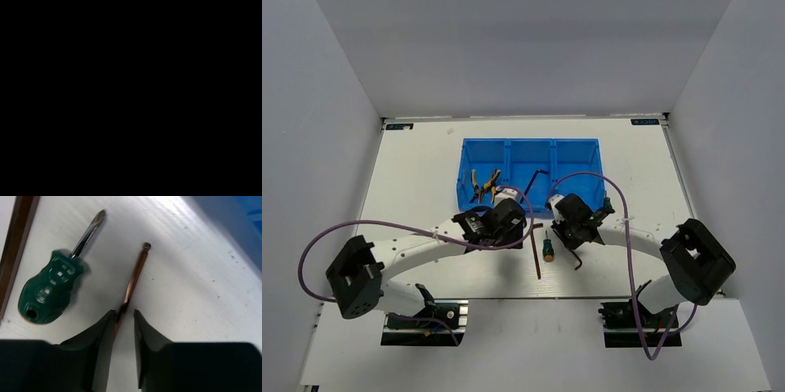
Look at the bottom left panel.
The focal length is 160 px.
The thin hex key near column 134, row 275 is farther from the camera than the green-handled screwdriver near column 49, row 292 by 2.0 cm.
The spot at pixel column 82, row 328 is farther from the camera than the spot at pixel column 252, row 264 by 3.4 cm.
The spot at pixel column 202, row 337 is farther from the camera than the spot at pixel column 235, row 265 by 3.4 cm.
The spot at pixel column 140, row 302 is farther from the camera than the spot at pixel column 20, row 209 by 3.6 cm.
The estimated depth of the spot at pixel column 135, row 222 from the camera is 11.4 cm.
